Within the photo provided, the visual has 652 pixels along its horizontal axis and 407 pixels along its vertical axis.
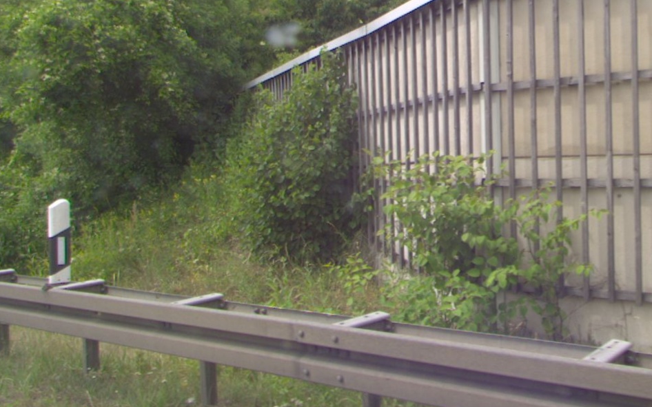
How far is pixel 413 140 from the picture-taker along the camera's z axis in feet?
21.9

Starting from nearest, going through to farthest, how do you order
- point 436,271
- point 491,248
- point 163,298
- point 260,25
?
point 491,248 → point 436,271 → point 163,298 → point 260,25

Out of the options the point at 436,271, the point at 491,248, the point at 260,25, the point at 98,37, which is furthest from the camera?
the point at 260,25

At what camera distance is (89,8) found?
11.8 m

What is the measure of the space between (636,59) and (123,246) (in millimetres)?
8148

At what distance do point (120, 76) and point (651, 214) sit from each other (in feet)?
31.6

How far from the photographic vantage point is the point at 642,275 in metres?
4.57

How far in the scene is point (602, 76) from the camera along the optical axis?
15.6 ft

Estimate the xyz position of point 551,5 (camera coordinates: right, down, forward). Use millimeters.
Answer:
(1744, -1480, 5009)

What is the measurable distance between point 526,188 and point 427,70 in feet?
5.41

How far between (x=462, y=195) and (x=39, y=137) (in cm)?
1162

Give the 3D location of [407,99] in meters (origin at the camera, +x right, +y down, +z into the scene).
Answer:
(0.81, -0.99, 6.62)

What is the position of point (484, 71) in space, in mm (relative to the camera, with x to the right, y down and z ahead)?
(1303, -1036, 5392)

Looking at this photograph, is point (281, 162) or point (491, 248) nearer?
point (491, 248)

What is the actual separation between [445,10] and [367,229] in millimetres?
2820

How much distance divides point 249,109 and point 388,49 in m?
6.21

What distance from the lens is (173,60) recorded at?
11.9 meters

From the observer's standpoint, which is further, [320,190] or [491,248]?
[320,190]

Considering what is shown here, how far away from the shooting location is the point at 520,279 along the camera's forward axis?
495 cm

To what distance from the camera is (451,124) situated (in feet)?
19.6

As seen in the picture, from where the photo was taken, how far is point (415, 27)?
639 cm

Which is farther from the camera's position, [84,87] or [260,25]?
[260,25]

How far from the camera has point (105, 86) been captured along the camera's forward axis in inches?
498
